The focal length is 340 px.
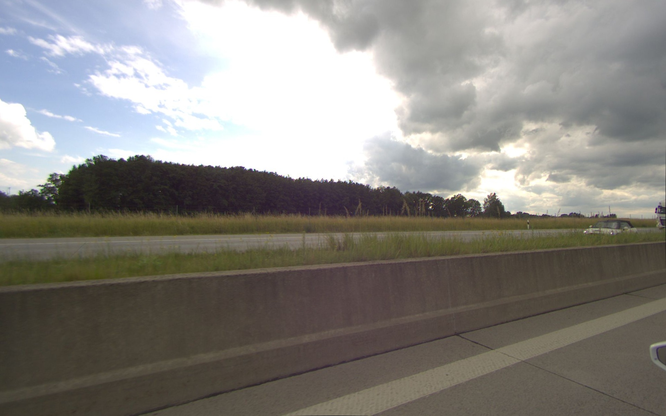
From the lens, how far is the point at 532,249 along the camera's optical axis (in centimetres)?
550

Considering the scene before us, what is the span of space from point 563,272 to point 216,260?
5630 millimetres

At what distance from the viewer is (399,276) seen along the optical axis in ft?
12.9

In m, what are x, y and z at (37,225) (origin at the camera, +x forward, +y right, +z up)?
(19.22, -16.74, -0.81)

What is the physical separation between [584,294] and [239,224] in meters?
22.2

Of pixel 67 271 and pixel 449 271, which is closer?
pixel 67 271

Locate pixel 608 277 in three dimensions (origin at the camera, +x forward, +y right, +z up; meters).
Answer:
(6.64, 5.31, -1.26)

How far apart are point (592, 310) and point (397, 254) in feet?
11.5

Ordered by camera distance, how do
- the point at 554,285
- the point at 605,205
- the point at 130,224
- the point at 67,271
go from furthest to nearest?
the point at 130,224, the point at 605,205, the point at 554,285, the point at 67,271

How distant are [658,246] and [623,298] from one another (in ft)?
11.6

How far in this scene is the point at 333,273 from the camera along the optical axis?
11.3ft

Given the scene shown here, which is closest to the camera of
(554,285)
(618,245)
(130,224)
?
(554,285)

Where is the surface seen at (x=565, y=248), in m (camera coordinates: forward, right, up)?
(5.97, 4.01, -0.64)

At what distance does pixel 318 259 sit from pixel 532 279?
3.64m

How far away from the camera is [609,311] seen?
17.1 ft

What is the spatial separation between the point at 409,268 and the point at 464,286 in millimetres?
1001

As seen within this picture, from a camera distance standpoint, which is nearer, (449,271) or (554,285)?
(449,271)

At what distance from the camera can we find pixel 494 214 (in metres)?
42.7

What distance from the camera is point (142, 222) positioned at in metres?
22.1

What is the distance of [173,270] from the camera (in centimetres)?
302

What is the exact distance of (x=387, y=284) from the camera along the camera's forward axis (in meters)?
3.83

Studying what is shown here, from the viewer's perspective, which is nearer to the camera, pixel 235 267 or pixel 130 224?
pixel 235 267

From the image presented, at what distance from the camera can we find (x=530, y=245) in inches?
231
